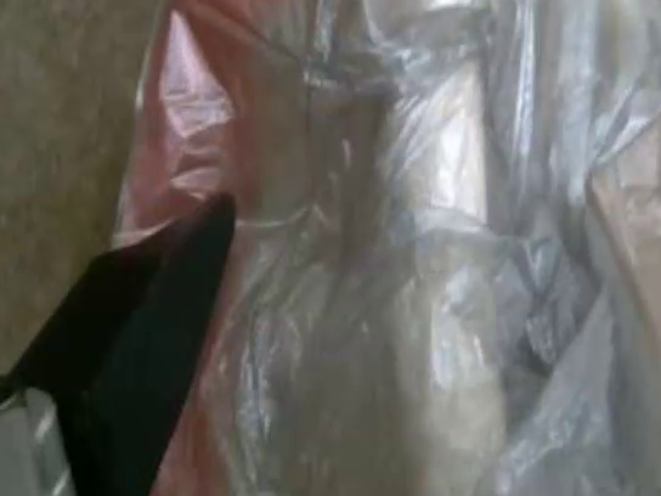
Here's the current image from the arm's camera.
the point at 106,103 depth value: 36.6 centimeters
straight-line distance the point at 52,192 to the point at 49,127: 2.9 centimeters
the point at 52,192 camera distance: 34.3 centimeters
camera-to-point at 49,127 distance: 34.9 centimeters
the point at 49,148 depth: 34.6 centimeters
the point at 80,227 distance to camera: 34.6 centimeters
